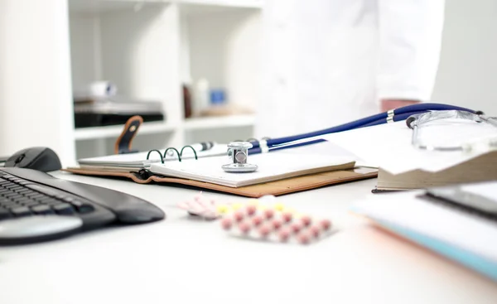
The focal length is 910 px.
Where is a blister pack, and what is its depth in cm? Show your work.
Location: (275, 224)
Edges: (221, 219), (332, 230)
Span in pixels = √((332 − 221)² + (230 − 219)²) = 112 px
Real span ≈ 9.4 cm
Distance = focal length × real span / span in pixels = 910 × 9.4 / 112 = 76.4 cm
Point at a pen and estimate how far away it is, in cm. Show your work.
Location: (196, 147)
Edges: (167, 153), (214, 143)
Span in pixels = √((214 − 167)² + (153 − 143)²) = 48 px
Real span ≈ 6.0 cm
Distance = focal length × real span / span in pixels = 910 × 6.0 / 48 = 113.8 cm
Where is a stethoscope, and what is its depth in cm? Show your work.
Location: (300, 141)
Edges: (223, 166), (479, 111)
Span in pixels = √((479 − 223)² + (166 − 111)²) = 262 px
Real span ≈ 28.6 cm
Distance = focal length × real span / span in pixels = 910 × 28.6 / 262 = 99.3 cm
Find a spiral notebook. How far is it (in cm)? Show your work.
Location: (261, 175)
Edges: (150, 171), (354, 163)
Span in pixels = √((354 − 150)² + (171 − 163)²) = 204 px
Real span ≈ 22.5 cm
Distance = focal length × real span / span in pixels = 910 × 22.5 / 204 = 100.4 cm
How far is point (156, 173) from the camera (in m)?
1.016
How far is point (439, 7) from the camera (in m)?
1.537
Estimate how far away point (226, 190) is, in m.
0.921
